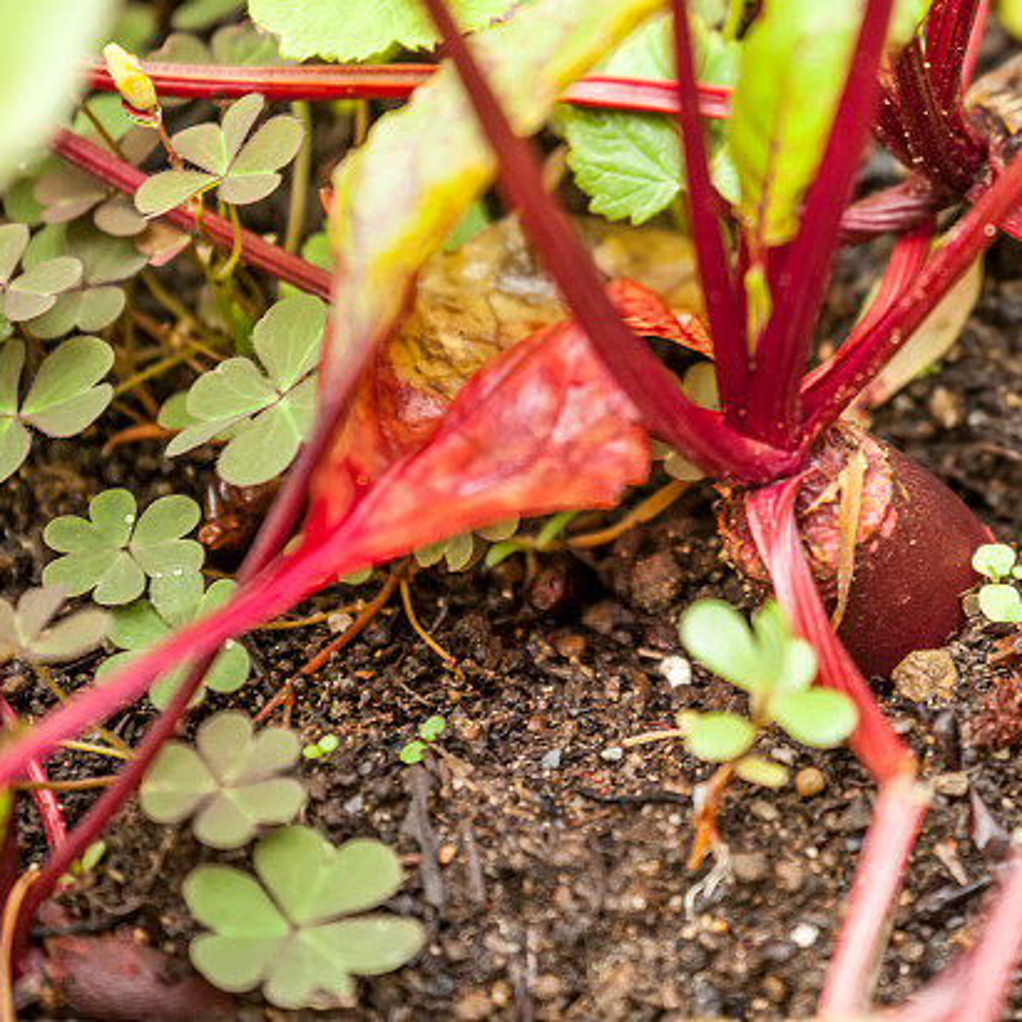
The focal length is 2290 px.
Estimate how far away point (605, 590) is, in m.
0.400
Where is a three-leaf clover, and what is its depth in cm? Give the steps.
Location: (299, 918)
Edges: (205, 926), (414, 921)
Apparent span = √((414 - 205)² + (926 - 921)²) = 209 px
Actual span ≈ 3.0 cm
Depth = focal length × actual span / apparent span = 2290 × 3.0 / 209 = 32.9 cm
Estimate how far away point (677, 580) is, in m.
0.393
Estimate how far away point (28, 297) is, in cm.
39.6
